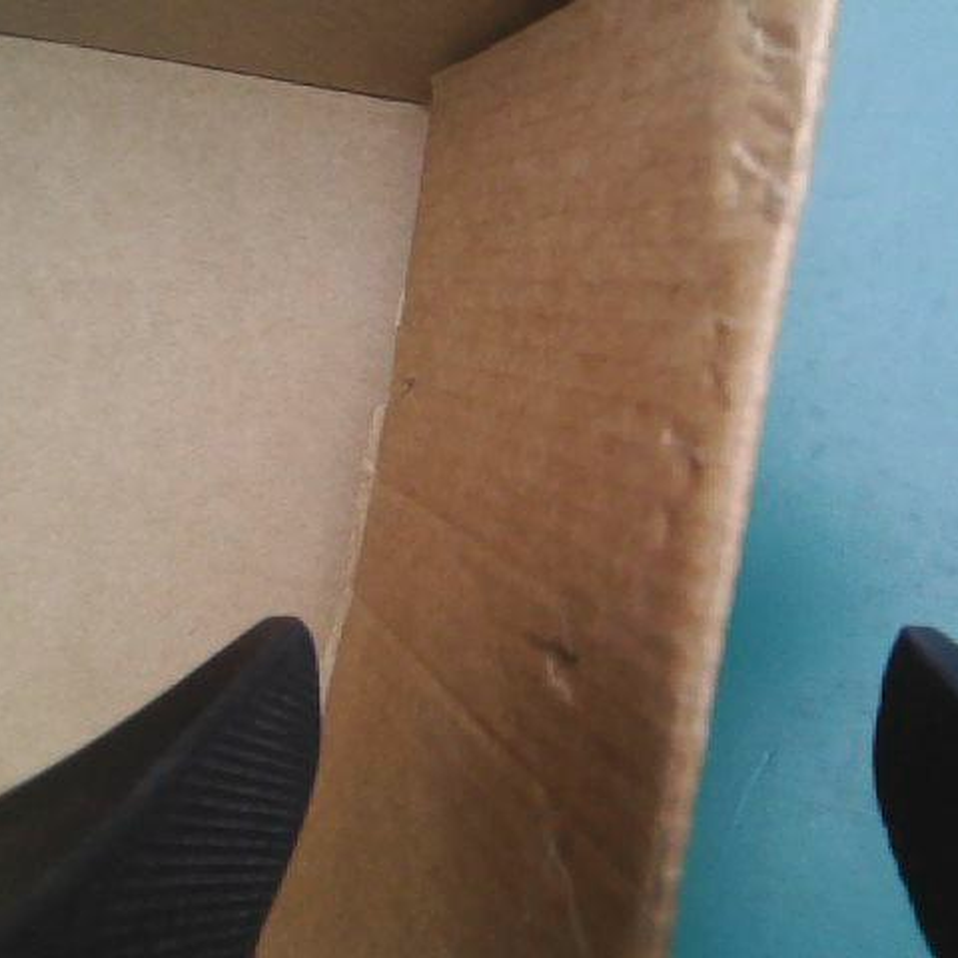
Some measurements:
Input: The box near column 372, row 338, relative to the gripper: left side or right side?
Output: left
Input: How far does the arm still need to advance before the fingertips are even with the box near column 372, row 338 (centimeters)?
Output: 9.4 cm
